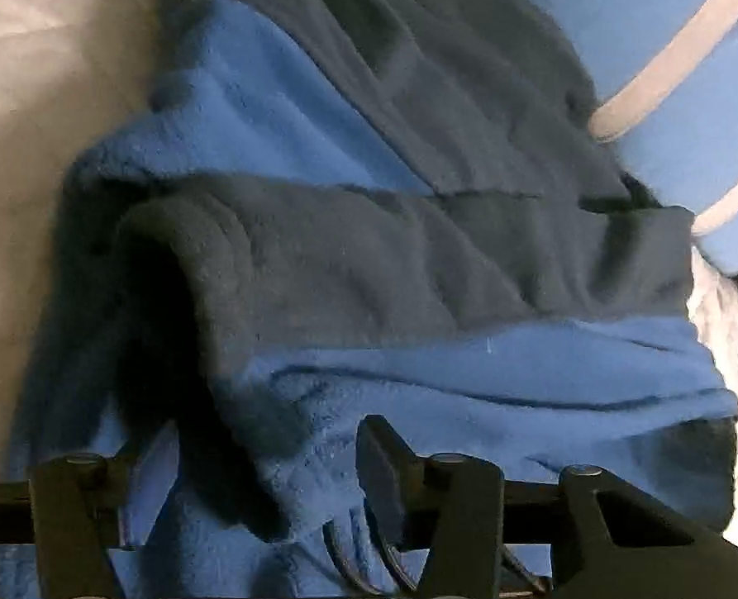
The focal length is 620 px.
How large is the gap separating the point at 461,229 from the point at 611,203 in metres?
0.24

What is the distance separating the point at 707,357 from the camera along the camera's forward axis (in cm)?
43.6

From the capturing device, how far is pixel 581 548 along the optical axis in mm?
74

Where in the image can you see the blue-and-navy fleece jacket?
[358, 251]

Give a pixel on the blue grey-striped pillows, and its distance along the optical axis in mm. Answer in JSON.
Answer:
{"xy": [688, 11], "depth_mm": 434}

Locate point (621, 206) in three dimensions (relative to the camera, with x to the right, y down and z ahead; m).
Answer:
(0.209, -0.074, 0.465)

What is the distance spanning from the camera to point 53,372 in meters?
0.16

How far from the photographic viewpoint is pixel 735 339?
678 mm

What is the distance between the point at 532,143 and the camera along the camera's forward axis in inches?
15.40

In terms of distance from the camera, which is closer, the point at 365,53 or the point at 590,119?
the point at 365,53

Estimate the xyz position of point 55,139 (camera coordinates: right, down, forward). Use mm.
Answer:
(-114, -60, 197)

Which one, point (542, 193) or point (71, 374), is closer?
point (71, 374)

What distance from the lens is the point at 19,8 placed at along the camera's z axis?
20.5 centimetres

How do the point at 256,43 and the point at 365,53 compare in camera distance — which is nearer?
the point at 256,43

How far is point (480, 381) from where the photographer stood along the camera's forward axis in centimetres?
23.5

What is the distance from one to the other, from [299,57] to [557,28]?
0.29 m

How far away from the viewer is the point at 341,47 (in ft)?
0.83

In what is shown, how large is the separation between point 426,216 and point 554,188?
0.19 metres

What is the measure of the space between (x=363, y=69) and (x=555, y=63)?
236 millimetres
